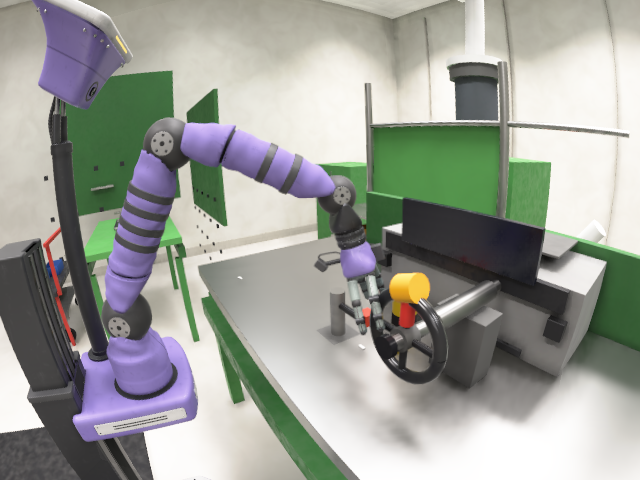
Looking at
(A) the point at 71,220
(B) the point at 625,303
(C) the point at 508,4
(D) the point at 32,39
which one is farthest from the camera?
(C) the point at 508,4

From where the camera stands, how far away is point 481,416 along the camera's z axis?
1.862 feet

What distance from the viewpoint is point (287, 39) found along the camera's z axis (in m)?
4.13

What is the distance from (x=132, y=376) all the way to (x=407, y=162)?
1.79 m

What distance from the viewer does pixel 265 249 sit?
4383 mm

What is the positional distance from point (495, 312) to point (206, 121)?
87.32 inches

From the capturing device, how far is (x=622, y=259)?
658 mm

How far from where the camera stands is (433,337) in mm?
486

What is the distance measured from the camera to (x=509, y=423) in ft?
1.74

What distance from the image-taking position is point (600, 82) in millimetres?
2469

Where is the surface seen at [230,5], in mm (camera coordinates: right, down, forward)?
(-1239, -3246, 3555)

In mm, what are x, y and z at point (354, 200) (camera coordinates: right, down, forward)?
(65, -74, 603)

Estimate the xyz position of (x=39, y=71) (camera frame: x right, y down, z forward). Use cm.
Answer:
(-341.0, -204.9, 250.5)

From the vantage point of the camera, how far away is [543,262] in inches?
29.49

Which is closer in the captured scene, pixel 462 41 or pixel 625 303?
pixel 625 303

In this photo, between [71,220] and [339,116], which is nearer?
[71,220]

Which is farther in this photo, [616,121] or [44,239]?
[44,239]

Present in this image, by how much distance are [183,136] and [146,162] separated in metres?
0.08

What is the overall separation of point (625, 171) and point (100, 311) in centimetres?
522.8

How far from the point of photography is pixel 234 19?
365.2cm

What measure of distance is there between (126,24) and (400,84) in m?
4.54

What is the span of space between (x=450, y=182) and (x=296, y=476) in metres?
1.68

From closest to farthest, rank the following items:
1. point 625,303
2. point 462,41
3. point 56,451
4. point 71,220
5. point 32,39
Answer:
point 71,220 < point 625,303 < point 56,451 < point 32,39 < point 462,41
